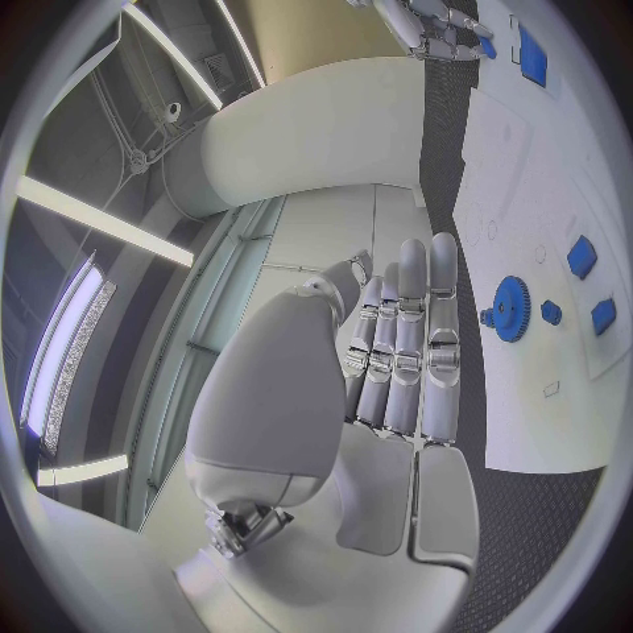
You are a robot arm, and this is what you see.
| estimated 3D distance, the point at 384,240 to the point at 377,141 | 547 millimetres |
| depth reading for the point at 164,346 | 1318 millimetres |
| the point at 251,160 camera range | 1122 millimetres |
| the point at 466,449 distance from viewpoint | 207 millimetres |
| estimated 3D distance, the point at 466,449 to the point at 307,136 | 1391 millimetres |
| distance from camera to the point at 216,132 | 943 millimetres |
